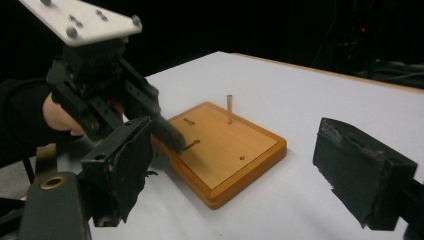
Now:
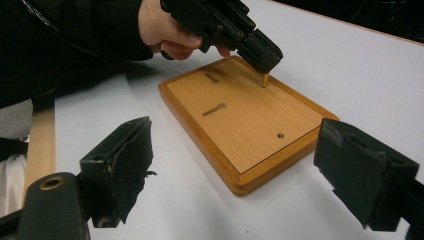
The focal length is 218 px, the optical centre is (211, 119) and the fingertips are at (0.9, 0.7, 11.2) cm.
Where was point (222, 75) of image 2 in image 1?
[197, 118]
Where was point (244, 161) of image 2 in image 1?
[214, 180]
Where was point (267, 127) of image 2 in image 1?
[232, 153]
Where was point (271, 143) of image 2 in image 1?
[235, 164]
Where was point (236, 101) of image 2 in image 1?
[208, 136]
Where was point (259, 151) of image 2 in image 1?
[226, 171]
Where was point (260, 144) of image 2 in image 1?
[226, 166]
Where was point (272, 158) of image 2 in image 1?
[235, 175]
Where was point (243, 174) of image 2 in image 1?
[213, 189]
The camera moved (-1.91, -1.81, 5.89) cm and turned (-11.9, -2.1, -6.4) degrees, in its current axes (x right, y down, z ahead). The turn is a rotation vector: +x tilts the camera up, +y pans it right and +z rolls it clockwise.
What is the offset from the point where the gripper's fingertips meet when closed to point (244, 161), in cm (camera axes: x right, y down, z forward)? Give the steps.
In image 1: (214, 180)
Lens distortion: small
With the camera's turn undone = (214, 180) rotated by (11.9, 2.1, 6.4) degrees = (218, 134)
Parallax in y = 134 - 161 = -27 px
Pixels from centre = 134 - 119 = 15 px
Depth = (focal length * move down - pixels from centre * move ahead) / parallax = (218 * (-1.81) - 15 * 5.89) / (-27) = (-394.58 - 88.35) / (-27) = -482.93 / (-27) = 17.9 cm
Right of the camera = (x - centre x) * depth / focal length = (244 - 211) * 17.9 / 218 = 2.7 cm
Down from the camera = (y - centre y) * depth / focal length = (161 - 119) * 17.9 / 218 = 3.4 cm
Offset = (right, down, depth) - fingertips = (2.7, 3.4, 17.9) - (0.9, 0.7, 11.2) = (1.8, 2.7, 6.7) cm
If I closed now, would that point be between the fingertips? no
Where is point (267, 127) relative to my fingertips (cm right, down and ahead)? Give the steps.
In image 1: (232, 153)
Lens distortion: small
With the camera's turn undone = (232, 153) rotated by (11.9, 2.1, 6.4) degrees = (238, 110)
Parallax in x = 238 - 267 = -29 px
Pixels from centre = 238 - 211 = 27 px
Depth = (focal length * move right - pixels from centre * move ahead) / parallax = (218 * (-1.91) - 27 * 5.89) / (-29) = (-416.38 - 159.03) / (-29) = -575.41 / (-29) = 19.8 cm
Right of the camera = (x - centre x) * depth / focal length = (267 - 211) * 19.8 / 218 = 5.1 cm
Down from the camera = (y - centre y) * depth / focal length = (127 - 119) * 19.8 / 218 = 0.7 cm
Offset = (right, down, depth) - fingertips = (5.1, 0.7, 19.8) - (0.9, 0.7, 11.2) = (4.2, 0.0, 8.6) cm
If I closed now, would that point be between the fingertips? no
